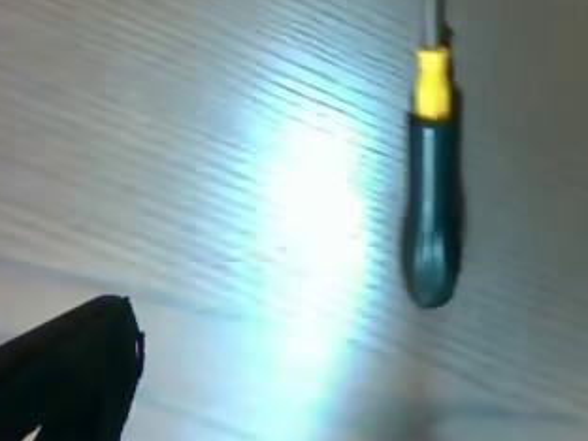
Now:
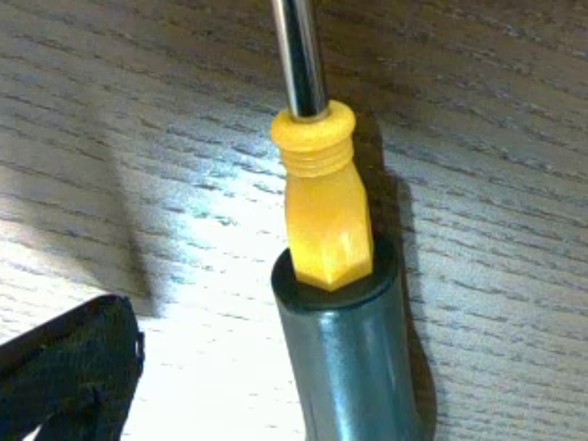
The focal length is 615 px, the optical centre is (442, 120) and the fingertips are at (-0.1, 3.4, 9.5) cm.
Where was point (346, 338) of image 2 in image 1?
[435, 142]
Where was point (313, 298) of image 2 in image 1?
[424, 123]
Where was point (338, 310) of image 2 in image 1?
[434, 127]
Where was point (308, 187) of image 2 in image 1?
[427, 75]
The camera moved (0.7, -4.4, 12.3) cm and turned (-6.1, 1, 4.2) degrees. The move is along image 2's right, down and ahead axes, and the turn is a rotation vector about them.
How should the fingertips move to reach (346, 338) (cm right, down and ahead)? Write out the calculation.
In image 1: (435, 142)
Lens distortion: small
Corrected for the turn = (435, 142) rotated by (6.1, -1, -4.2) degrees = (423, 77)
Parallax in y = 77 - 338 = -261 px
Pixels from centre = 77 - 120 = -43 px
Depth = (focal length * move down - pixels from centre * move ahead) / parallax = (615 * (-4.4) - (-43) * 12.3) / (-261) = (-2706 - (-528.9)) / (-261) = -2177.1 / (-261) = 8.3 cm
Right of the camera = (x - centre x) * depth / focal length = (346 - 442) * 8.3 / 615 = -1.3 cm
Down from the camera = (y - centre y) * depth / focal length = (338 - 120) * 8.3 / 615 = 2.9 cm
From the fingertips = (right, down, depth) - fingertips = (-1.3, 2.9, 8.3) - (-0.1, 3.4, 9.5) = (-1.2, -0.5, -1.2) cm
Between the fingers? yes
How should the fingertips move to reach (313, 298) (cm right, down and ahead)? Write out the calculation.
In image 1: (424, 123)
Lens distortion: small
Corrected for the turn = (424, 123) rotated by (6.1, -1, -4.2) degrees = (411, 59)
Parallax in y = 59 - 298 = -239 px
Pixels from centre = 59 - 120 = -61 px
Depth = (focal length * move down - pixels from centre * move ahead) / parallax = (615 * (-4.4) - (-61) * 12.3) / (-239) = (-2706 - (-750.3)) / (-239) = -1955.7 / (-239) = 8.2 cm
Right of the camera = (x - centre x) * depth / focal length = (313 - 442) * 8.2 / 615 = -1.7 cm
Down from the camera = (y - centre y) * depth / focal length = (298 - 120) * 8.2 / 615 = 2.4 cm
From the fingertips = (right, down, depth) - fingertips = (-1.7, 2.4, 8.2) - (-0.1, 3.4, 9.5) = (-1.6, -1.0, -1.3) cm
Between the fingers? maybe
